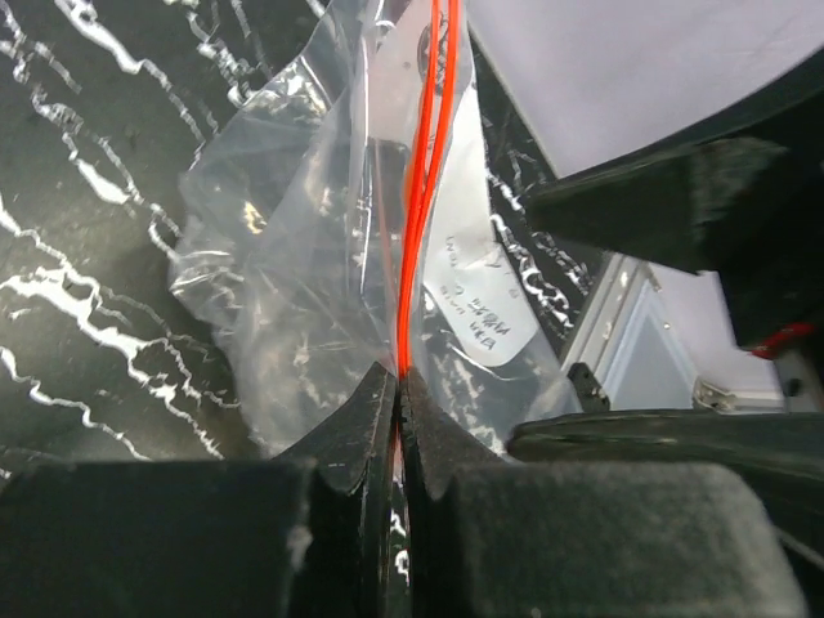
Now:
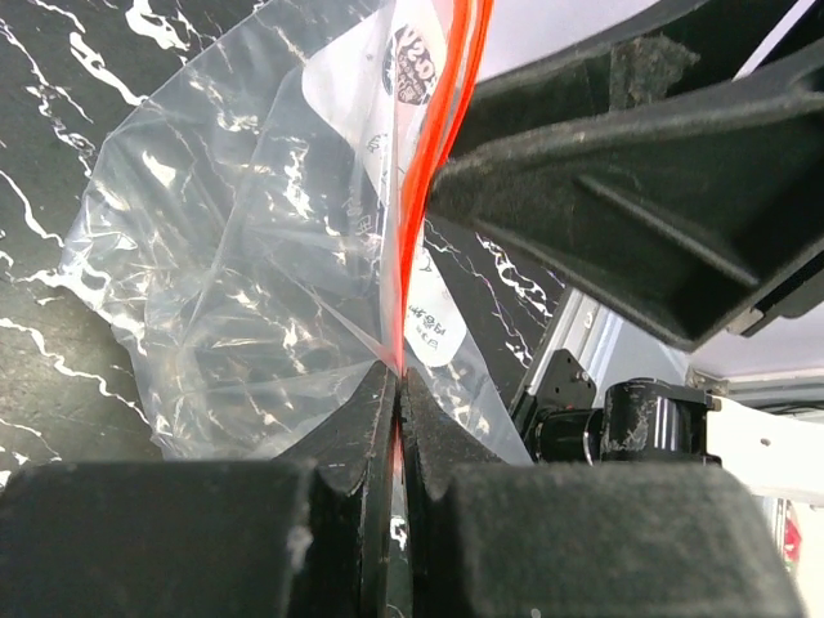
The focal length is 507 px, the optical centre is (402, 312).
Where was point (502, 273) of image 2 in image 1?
[527, 280]
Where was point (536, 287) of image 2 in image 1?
[559, 295]
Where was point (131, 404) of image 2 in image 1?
[120, 436]
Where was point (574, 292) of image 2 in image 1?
[595, 301]
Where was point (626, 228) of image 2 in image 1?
out of view
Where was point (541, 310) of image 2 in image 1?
[562, 321]
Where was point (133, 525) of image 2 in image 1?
on the gripper
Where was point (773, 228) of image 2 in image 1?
out of view
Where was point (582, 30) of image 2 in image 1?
[642, 15]
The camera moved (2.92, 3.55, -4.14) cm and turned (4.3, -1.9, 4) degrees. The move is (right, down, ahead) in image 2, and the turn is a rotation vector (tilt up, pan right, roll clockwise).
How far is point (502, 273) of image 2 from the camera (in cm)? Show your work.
Same point in image 1: (527, 280)
Lens distortion: small
Without the rotation = (527, 280) rotated by (-4.3, 1.9, -4) degrees = (543, 309)
Shift in x = 543 - 502 = 41 px
Pixels from centre = 543 - 402 = 141 px
Depth = (focal length · move right - pixels from centre · move ahead) / shift = (507 · 2.92 - 141 · (-4.14)) / 41 = (1480.44 - (-583.74)) / 41 = 2064.18 / 41 = 50.3 cm
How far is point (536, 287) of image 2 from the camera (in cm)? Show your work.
Same point in image 1: (559, 295)
Lens distortion: small
Without the rotation = (559, 295) rotated by (-4.3, 1.9, -4) degrees = (577, 321)
Shift in x = 577 - 536 = 41 px
Pixels from centre = 577 - 402 = 175 px
Depth = (focal length · move right - pixels from centre · move ahead) / shift = (507 · 2.92 - 175 · (-4.14)) / 41 = (1480.44 - (-724.5)) / 41 = 2204.94 / 41 = 53.8 cm
